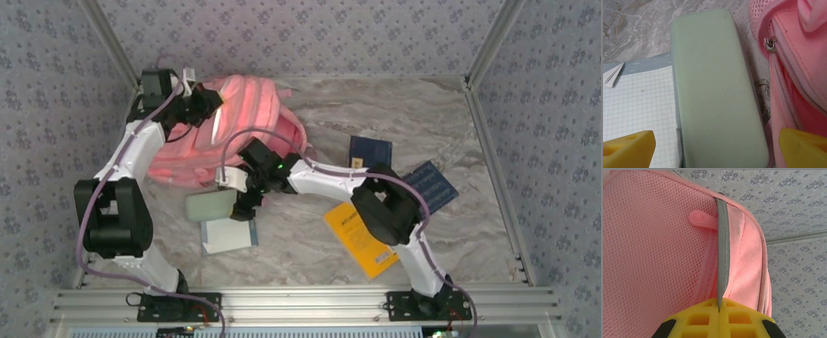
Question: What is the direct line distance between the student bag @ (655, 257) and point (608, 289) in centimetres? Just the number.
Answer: 4.2

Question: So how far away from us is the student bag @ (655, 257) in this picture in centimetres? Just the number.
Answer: 11.6

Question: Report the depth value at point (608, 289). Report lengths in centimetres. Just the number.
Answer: 10.7

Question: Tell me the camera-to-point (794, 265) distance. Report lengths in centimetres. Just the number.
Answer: 79.9

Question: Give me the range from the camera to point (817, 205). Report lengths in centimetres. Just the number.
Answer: 51.6

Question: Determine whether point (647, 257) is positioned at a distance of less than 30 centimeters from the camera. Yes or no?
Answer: yes

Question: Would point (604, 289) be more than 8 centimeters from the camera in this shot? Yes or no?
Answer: yes

